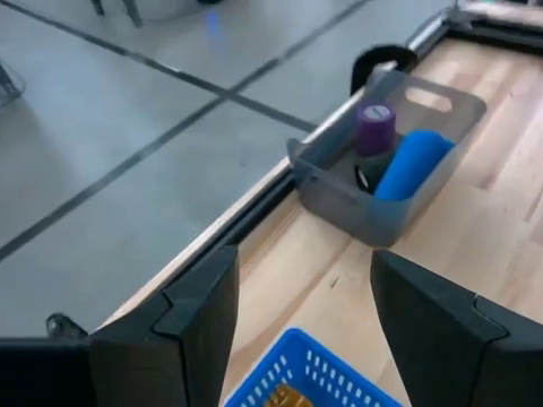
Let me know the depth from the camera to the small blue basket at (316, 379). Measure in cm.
That's 28.6 centimetres.
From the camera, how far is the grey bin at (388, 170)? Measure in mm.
Around 376 millimetres.
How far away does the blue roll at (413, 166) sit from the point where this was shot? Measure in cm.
36.0 centimetres, roughly.
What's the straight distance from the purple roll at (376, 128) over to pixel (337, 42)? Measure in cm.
It's about 239.2 centimetres.
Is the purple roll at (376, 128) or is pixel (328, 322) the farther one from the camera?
The purple roll at (376, 128) is the farther one.
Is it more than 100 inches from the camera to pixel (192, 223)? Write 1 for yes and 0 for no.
0
